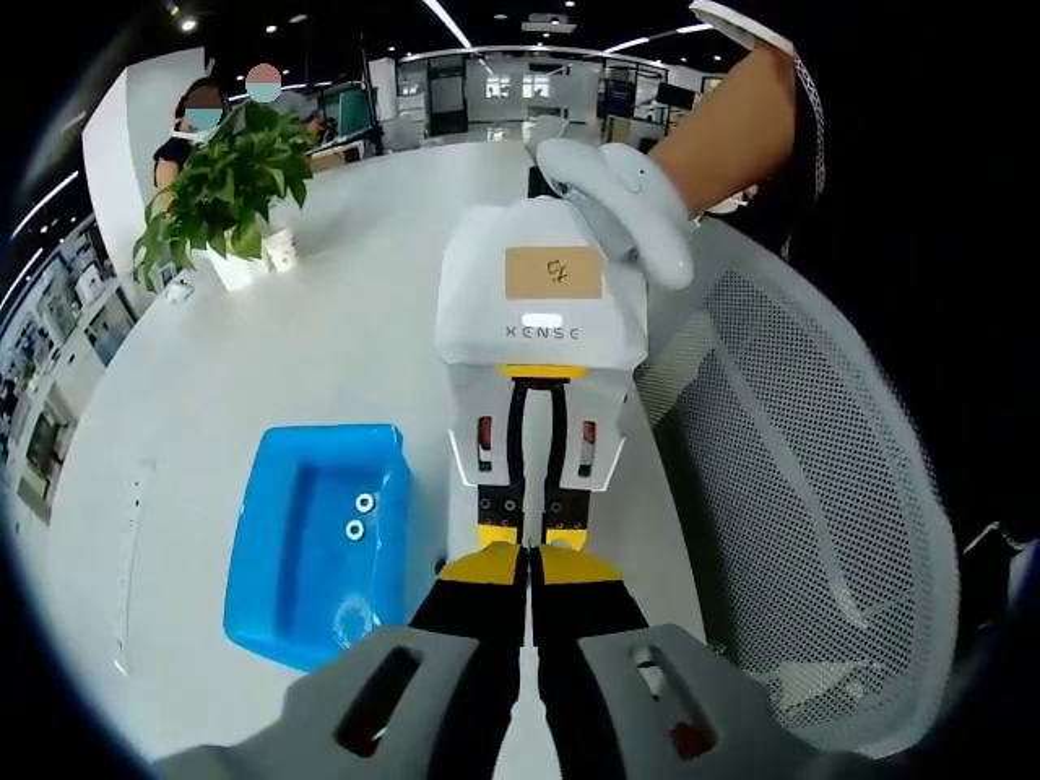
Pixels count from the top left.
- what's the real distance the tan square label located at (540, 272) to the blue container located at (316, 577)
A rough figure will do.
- Approx. 0.25 meters
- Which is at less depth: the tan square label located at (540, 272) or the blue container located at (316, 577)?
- The tan square label
